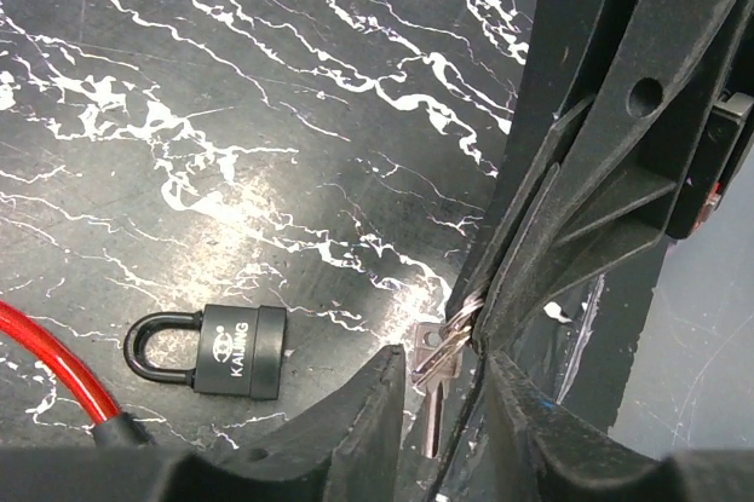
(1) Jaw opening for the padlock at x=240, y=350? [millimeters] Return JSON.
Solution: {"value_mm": 50}
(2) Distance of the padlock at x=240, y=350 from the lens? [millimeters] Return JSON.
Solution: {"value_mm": 306}
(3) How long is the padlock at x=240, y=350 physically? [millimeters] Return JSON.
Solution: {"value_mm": 88}
